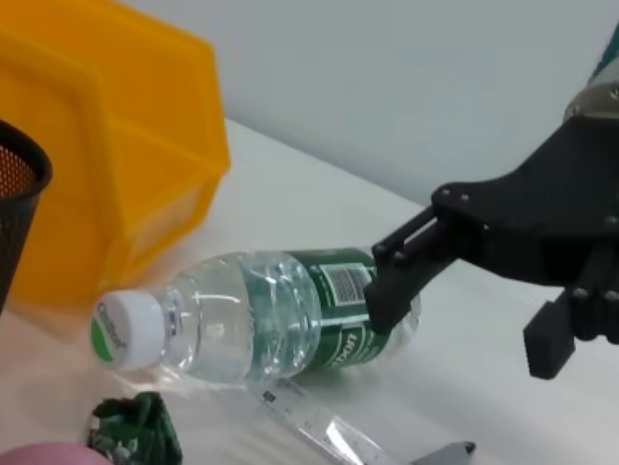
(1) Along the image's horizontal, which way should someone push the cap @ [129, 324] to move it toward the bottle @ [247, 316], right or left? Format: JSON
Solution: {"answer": "right"}
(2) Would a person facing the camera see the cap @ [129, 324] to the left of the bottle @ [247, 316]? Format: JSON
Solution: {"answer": "no"}
